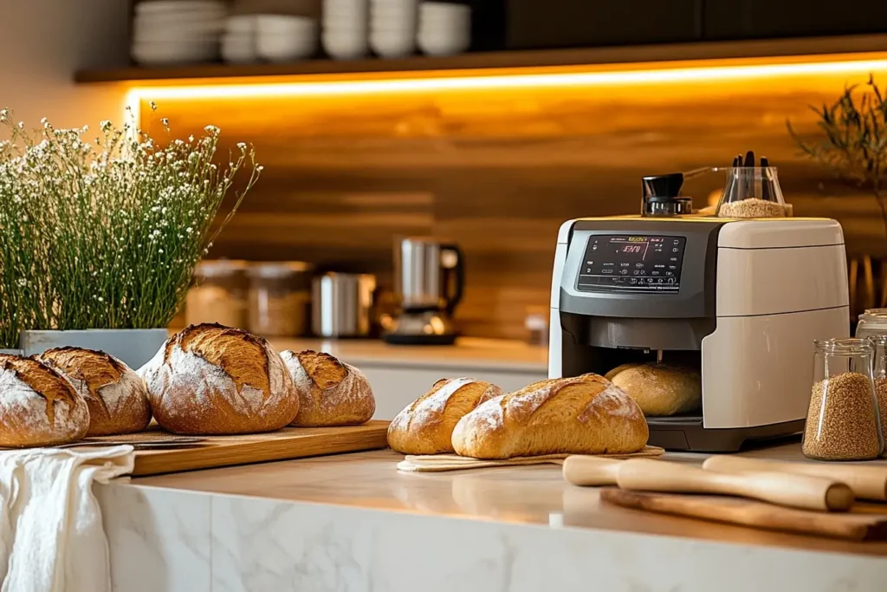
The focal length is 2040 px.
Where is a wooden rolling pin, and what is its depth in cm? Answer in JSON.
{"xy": [709, 483], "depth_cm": 226.1}
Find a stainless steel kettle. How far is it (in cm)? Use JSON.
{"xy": [428, 274], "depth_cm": 491.0}
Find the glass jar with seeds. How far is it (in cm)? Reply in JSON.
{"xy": [843, 403], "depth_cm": 262.0}
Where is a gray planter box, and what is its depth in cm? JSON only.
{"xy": [100, 340], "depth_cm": 294.6}
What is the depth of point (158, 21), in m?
5.152
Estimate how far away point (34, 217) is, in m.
2.970
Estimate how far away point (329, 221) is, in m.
5.393
